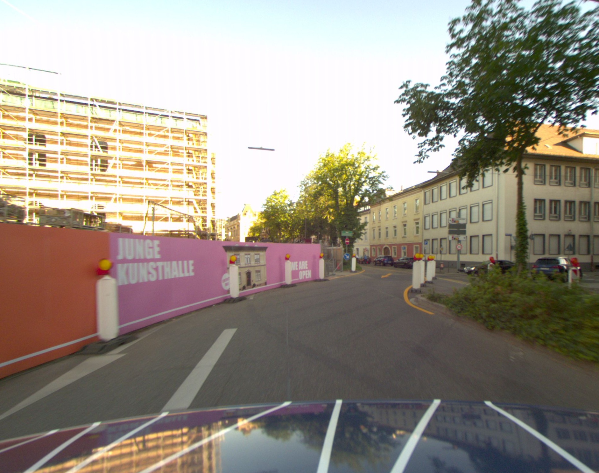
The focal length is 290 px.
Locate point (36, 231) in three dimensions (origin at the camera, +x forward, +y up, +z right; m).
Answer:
(13.49, 0.15, -10.43)

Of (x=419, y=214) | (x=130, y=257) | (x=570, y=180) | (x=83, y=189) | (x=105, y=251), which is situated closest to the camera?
(x=105, y=251)

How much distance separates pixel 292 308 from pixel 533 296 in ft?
20.1

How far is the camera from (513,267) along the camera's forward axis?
6.82m

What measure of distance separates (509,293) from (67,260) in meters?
8.46

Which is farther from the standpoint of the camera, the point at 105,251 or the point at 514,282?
the point at 514,282

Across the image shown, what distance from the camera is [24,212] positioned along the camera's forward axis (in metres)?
12.9

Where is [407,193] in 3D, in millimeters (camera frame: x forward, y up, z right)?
(43702, 6654, 17149)

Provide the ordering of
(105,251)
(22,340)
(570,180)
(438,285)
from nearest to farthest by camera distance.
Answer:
(22,340) → (105,251) → (438,285) → (570,180)

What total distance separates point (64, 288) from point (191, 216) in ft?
95.2

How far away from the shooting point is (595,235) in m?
25.7

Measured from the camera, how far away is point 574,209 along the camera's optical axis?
84.7 ft

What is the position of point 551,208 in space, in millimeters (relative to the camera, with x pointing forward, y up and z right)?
(30407, 3392, 29762)

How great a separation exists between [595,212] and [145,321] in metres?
38.9

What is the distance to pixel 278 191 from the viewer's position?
49.6 metres

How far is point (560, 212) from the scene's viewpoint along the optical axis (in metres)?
25.7

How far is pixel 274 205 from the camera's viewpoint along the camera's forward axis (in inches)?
1825

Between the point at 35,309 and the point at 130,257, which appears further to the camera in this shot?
the point at 130,257

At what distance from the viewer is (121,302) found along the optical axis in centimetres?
608

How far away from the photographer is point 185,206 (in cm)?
3813

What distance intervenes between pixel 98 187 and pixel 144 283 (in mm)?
35894

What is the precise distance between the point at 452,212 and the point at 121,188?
38850mm
